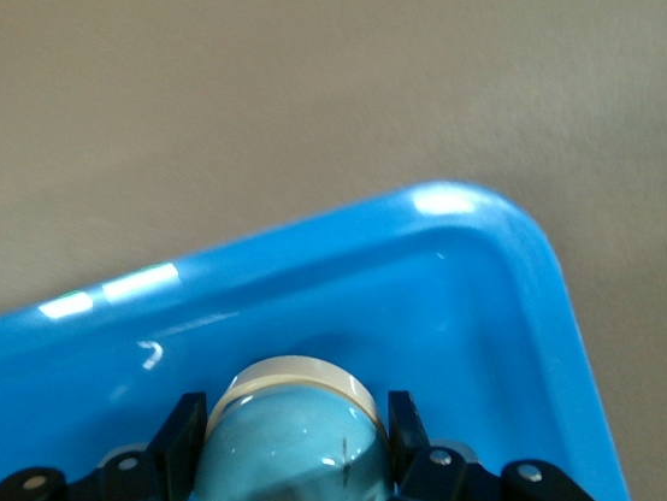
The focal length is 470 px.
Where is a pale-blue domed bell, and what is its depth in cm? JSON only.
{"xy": [294, 438], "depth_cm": 12.3}
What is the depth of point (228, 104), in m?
0.184
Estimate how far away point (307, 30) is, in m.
0.180
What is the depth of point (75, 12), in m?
0.188
